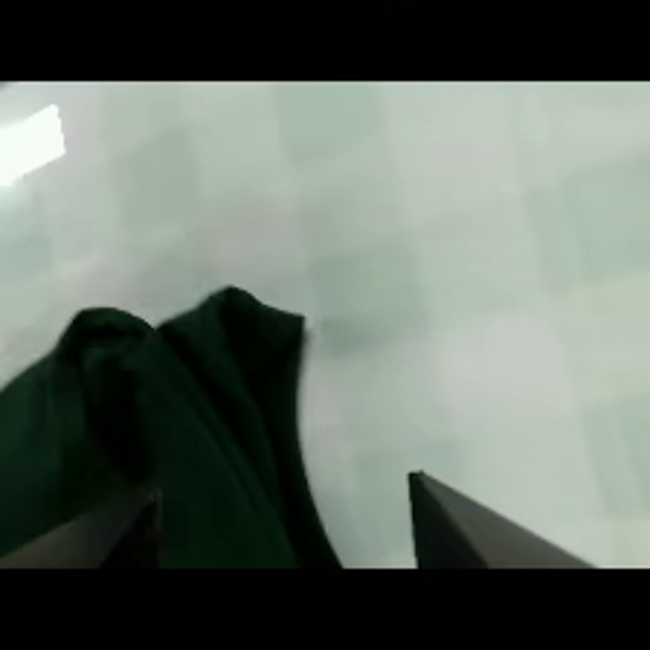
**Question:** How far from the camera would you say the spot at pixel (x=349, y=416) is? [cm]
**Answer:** 26.7

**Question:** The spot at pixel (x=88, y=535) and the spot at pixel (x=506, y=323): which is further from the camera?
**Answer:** spot at pixel (x=506, y=323)

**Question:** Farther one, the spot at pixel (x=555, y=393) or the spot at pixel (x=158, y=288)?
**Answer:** spot at pixel (x=158, y=288)

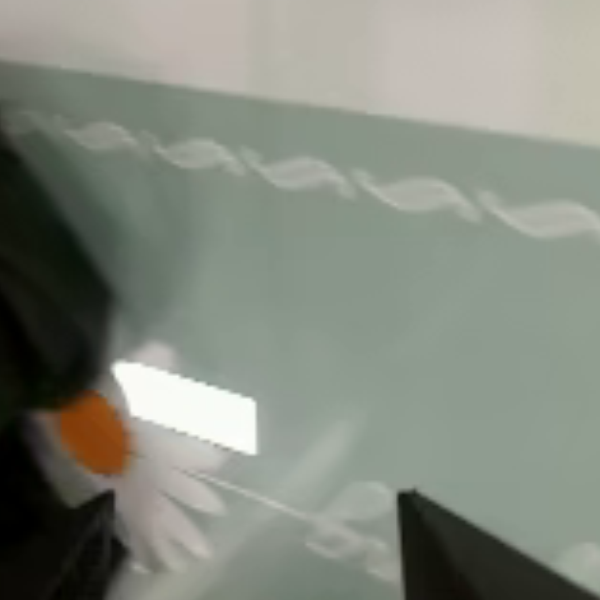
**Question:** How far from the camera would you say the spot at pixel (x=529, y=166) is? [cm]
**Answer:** 23.4

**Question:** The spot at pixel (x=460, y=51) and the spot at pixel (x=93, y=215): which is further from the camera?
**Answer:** spot at pixel (x=93, y=215)

